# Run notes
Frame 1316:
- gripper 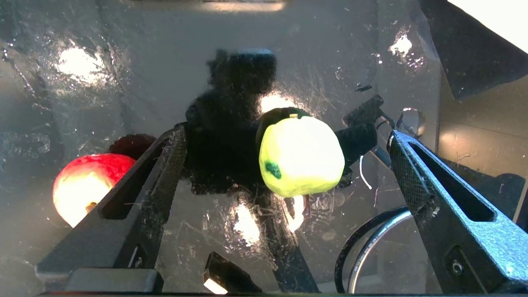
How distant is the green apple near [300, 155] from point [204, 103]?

5.2cm

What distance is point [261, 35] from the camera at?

11.7cm

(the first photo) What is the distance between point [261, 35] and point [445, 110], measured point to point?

9.5cm

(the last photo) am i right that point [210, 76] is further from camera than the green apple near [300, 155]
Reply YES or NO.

YES

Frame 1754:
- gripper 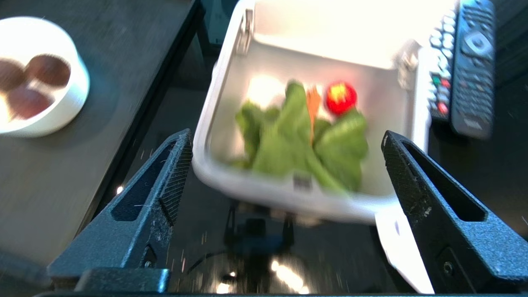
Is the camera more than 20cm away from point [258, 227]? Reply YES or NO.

YES

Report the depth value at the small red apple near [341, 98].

29.2cm

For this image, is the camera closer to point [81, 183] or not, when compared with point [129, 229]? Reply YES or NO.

NO

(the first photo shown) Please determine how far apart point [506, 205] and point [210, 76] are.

17.3cm

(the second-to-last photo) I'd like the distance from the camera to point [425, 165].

9.2cm

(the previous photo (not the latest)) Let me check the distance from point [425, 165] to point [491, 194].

8.9cm

